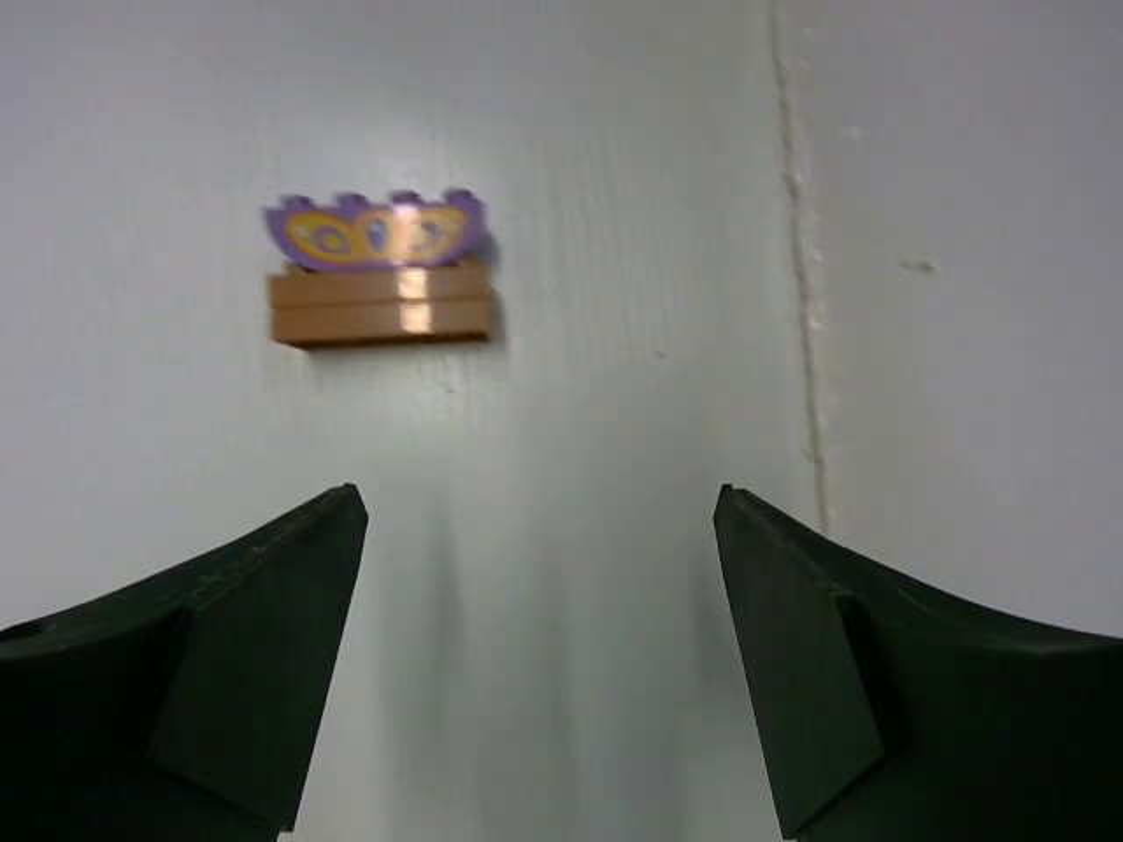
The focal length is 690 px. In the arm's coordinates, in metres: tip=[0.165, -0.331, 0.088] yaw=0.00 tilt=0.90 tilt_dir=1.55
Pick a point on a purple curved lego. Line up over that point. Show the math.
Purple curved lego: pixel (348, 206)
Where the gripper would land: (541, 484)
Offset right in the picture ≈ -0.055 m
Offset up in the picture ≈ 0.082 m
Picture right, in the arm's axes = (cos(yaw), sin(yaw)) = (cos(0.00), sin(0.00)) = (1.000, 0.000)
Picture up, in the arm's axes = (-sin(yaw), cos(yaw)) = (0.000, 1.000)
Move = offset right × picture right + offset up × picture up = -0.055 × (1.000, 0.000) + 0.082 × (0.000, 1.000) = (-0.055, 0.082) m
Target = tip + move = (0.165, -0.331) + (-0.055, 0.082) = (0.110, -0.249) m
Distance to move = √((-0.055)² + 0.082²) = 0.099 m
Already lined up (within 0.02 m)? 0.099 ≥ 0.02, so no
